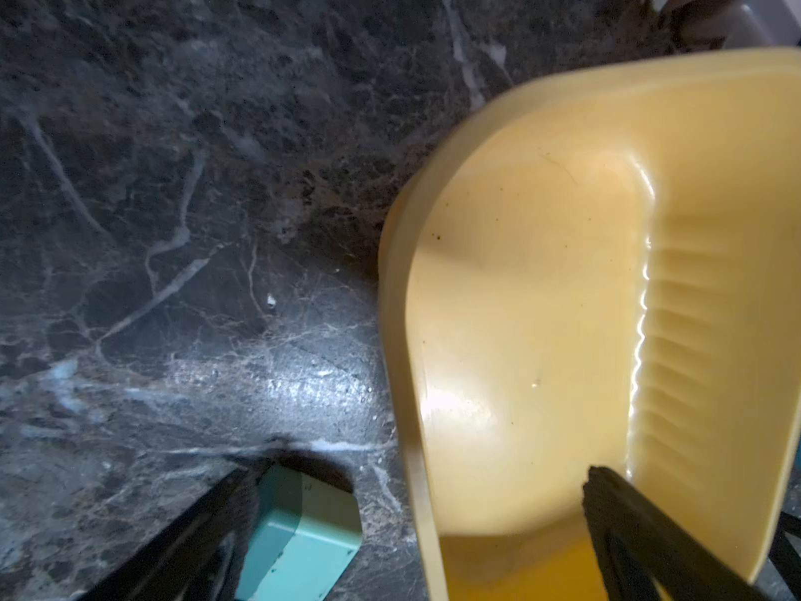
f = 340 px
If I slice the image with a vertical cut through the gripper, which piece, left or right, would not contain the teal-green plug at (302, 536)? Answer: Right
If the image were cropped to keep only x < width / 2, would the part of the empty yellow box at (541, 313) be cut out? Answer: Yes
